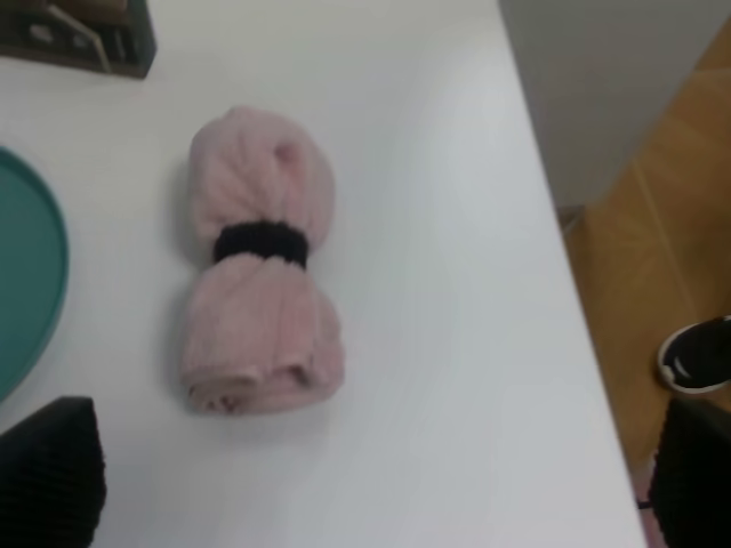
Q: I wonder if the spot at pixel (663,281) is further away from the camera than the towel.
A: yes
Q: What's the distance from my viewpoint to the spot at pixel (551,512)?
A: approximately 0.405 metres
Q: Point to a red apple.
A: I can't see the red apple here.
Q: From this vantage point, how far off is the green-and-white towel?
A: I can't find the green-and-white towel in this picture.
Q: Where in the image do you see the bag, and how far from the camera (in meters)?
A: No bag in view, so I can't say.
